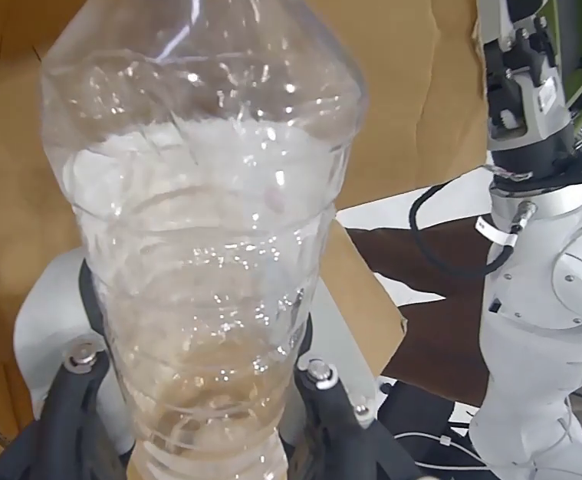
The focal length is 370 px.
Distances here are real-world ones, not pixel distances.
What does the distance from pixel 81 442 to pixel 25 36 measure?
1.041 feet

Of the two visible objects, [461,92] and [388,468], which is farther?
[461,92]

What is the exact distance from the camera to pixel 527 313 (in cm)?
37.5

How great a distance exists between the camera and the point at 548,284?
34.8cm

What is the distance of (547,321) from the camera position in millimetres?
366

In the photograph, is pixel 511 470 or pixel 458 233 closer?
pixel 511 470

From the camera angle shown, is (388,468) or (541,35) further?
(541,35)

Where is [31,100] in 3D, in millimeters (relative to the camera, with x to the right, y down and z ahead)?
(-222, -125, 288)

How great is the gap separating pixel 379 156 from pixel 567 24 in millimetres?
816

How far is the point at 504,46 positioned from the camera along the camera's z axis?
0.977ft

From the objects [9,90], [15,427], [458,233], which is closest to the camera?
[15,427]

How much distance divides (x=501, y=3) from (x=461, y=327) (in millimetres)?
590

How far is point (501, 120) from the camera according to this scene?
0.319 metres

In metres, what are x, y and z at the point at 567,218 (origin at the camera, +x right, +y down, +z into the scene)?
(0.211, -0.016, 0.328)

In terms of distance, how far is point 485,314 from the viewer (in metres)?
0.438

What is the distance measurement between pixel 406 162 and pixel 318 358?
0.254m

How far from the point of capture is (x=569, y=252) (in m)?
0.331

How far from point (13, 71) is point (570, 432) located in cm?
73.3

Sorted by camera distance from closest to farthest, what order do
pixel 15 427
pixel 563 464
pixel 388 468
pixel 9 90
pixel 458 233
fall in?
pixel 388 468, pixel 15 427, pixel 9 90, pixel 563 464, pixel 458 233

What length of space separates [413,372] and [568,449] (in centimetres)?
34.4

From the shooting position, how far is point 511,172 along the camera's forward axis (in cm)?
33.4

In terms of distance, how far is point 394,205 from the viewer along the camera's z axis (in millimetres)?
1904

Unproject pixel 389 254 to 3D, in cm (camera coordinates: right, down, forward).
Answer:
(24.5, 4.1, 101.1)
